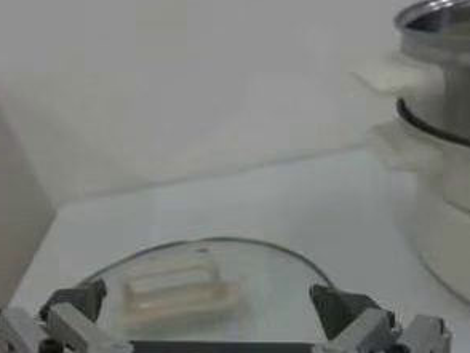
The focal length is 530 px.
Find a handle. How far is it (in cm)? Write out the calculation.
Position in the image: (395, 75)
Edges: (354, 75), (443, 75)
Span in the image = 443 - 354 = 89 px
Real span: about 6.7 cm
Distance = focal length * real span / span in the image = 530 * 6.7 / 89 = 39.9 cm
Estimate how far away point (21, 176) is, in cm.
78.4
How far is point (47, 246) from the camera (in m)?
0.662
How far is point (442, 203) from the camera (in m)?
0.410
